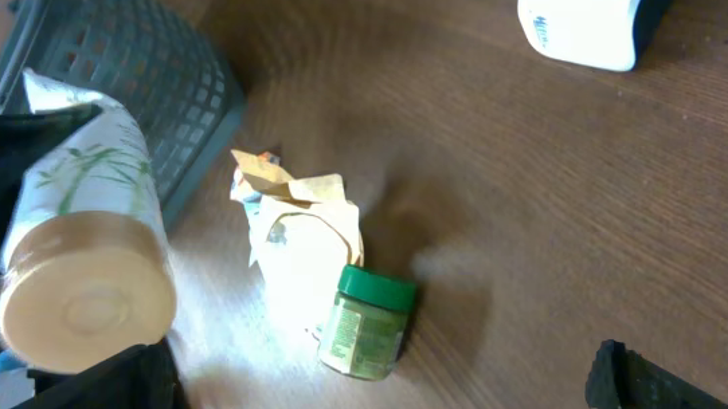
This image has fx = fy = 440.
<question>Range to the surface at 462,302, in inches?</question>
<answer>14.1 inches</answer>
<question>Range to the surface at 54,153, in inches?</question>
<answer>8.0 inches</answer>
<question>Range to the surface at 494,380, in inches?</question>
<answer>12.7 inches</answer>
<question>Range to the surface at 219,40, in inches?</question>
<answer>33.3 inches</answer>
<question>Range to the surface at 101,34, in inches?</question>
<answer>20.5 inches</answer>
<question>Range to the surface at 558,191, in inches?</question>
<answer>13.0 inches</answer>
